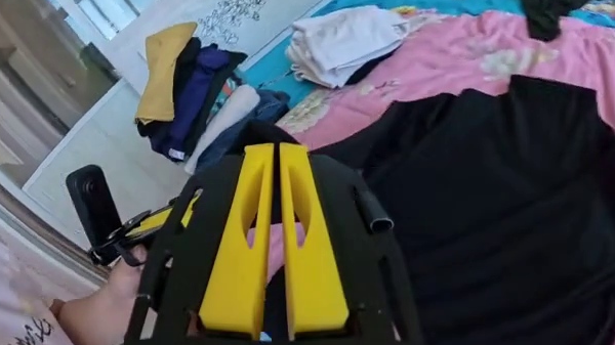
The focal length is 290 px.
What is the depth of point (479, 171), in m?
0.405
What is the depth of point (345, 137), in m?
0.682
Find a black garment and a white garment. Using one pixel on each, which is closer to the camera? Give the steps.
Black garment: pixel (516, 215), depth ≈ 32.0 cm
White garment: pixel (242, 99), depth ≈ 91.9 cm
Compare the depths: 32.0 < 91.9
Closer to the camera: black garment
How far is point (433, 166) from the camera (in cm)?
46.1
